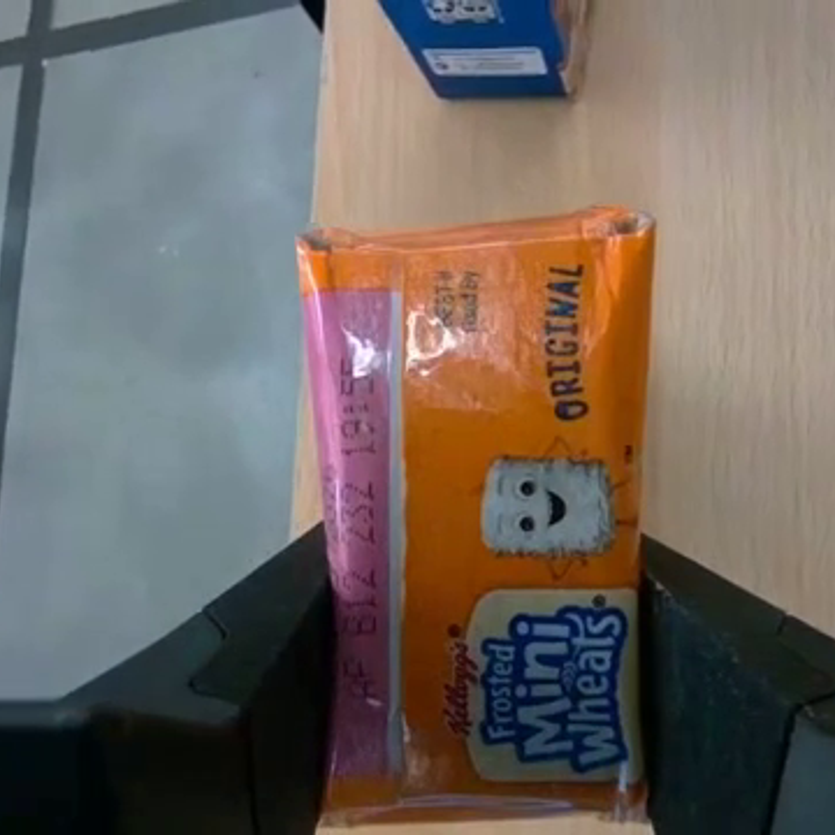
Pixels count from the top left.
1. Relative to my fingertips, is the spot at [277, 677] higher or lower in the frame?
Lower
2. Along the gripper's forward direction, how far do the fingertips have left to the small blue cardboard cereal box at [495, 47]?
118 millimeters
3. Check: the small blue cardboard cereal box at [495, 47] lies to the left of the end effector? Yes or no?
No
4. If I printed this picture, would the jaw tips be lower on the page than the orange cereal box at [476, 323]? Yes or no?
Yes
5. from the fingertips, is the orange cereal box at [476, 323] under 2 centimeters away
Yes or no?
No
